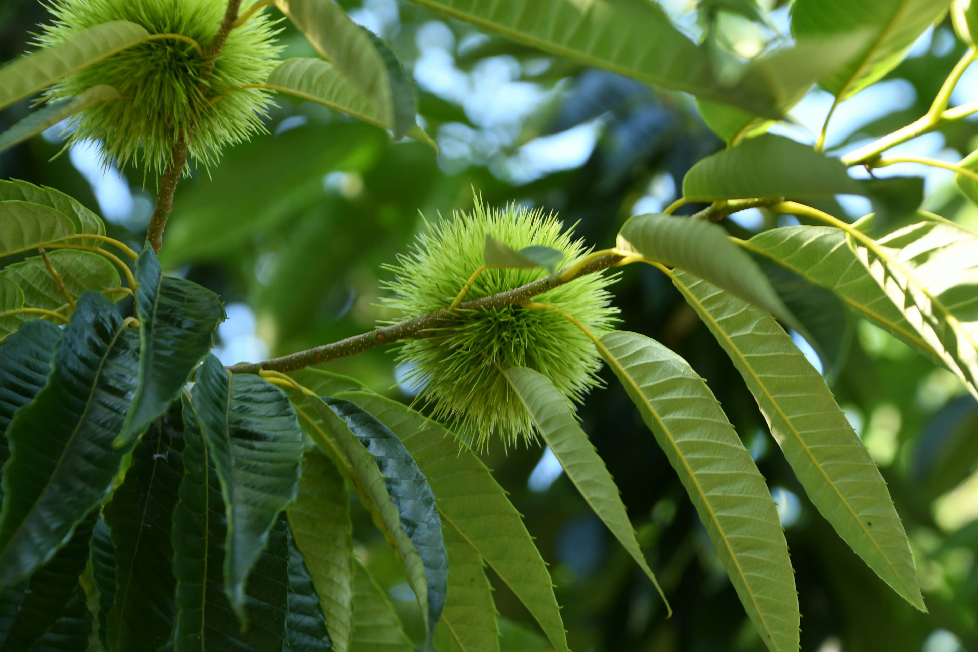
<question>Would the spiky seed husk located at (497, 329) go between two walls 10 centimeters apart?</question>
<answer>Yes</answer>
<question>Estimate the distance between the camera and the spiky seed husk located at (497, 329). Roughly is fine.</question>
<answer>That's 39 centimeters.</answer>
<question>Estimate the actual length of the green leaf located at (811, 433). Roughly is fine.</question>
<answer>Around 13 centimeters long.</answer>
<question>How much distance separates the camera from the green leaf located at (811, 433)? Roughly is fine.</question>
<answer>Estimated at 34 centimeters.</answer>
